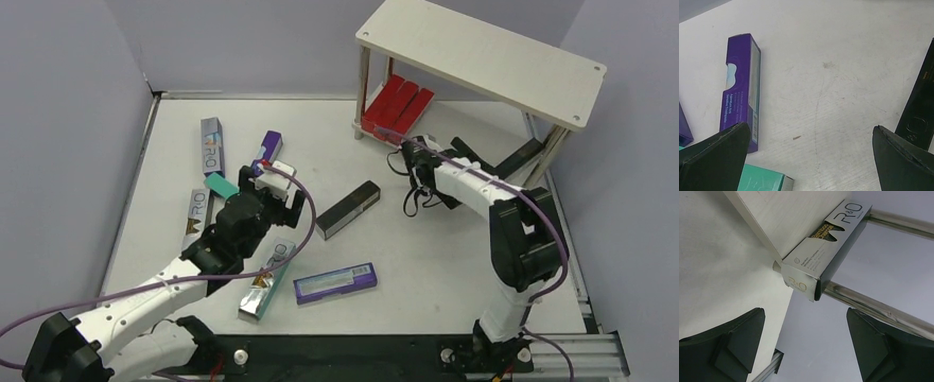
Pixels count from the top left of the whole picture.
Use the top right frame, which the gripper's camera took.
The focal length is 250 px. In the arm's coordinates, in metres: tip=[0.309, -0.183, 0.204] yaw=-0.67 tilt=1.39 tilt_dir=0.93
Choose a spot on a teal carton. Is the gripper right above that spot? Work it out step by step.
Teal carton: at (760, 187)
Going straight down, the gripper lands at: (841, 186)
Gap right in the image: about -0.089 m
Gap up in the image: about -0.009 m
Image right, in the arm's axes = (cos(yaw), sin(yaw)) = (cos(-0.67), sin(-0.67)) = (0.784, -0.621)
Image up, in the arm's axes = (-sin(yaw), cos(yaw)) = (0.621, 0.784)
Move = gap right * image right + gap up * image up = -0.089 * (0.784, -0.621) + (-0.009) * (0.621, 0.784) = (-0.075, 0.048) m
Goal = tip + move = (0.309, -0.183) + (-0.075, 0.048) = (0.234, -0.135) m
Length of the move = sqrt((-0.075)^2 + 0.048^2) = 0.089 m
Lined up (within 0.02 m)? 0.089 >= 0.02, so no
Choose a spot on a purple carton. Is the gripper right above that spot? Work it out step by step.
Purple carton: at (742, 91)
Going straight down, the gripper lands at: (841, 186)
Gap right in the image: about -0.134 m
Gap up in the image: about 0.124 m
Image right, in the arm's axes = (cos(yaw), sin(yaw)) = (cos(-0.67), sin(-0.67)) = (0.784, -0.621)
Image up, in the arm's axes = (-sin(yaw), cos(yaw)) = (0.621, 0.784)
Move = gap right * image right + gap up * image up = -0.134 * (0.784, -0.621) + 0.124 * (0.621, 0.784) = (-0.028, 0.180) m
Goal = tip + move = (0.309, -0.183) + (-0.028, 0.180) = (0.281, -0.003) m
Length of the move = sqrt((-0.028)^2 + 0.180^2) = 0.182 m
Lined up (within 0.02 m)? 0.182 >= 0.02, so no
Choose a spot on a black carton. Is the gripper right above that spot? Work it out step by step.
Black carton: at (931, 93)
Going straight down, the gripper lands at: (841, 186)
Gap right in the image: about 0.118 m
Gap up in the image: about 0.097 m
Image right, in the arm's axes = (cos(yaw), sin(yaw)) = (cos(-0.67), sin(-0.67)) = (0.784, -0.621)
Image up, in the arm's axes = (-sin(yaw), cos(yaw)) = (0.621, 0.784)
Move = gap right * image right + gap up * image up = 0.118 * (0.784, -0.621) + 0.097 * (0.621, 0.784) = (0.153, 0.003) m
Goal = tip + move = (0.309, -0.183) + (0.153, 0.003) = (0.462, -0.180) m
Length of the move = sqrt(0.153^2 + 0.003^2) = 0.153 m
Lined up (within 0.02 m)? 0.153 >= 0.02, so no
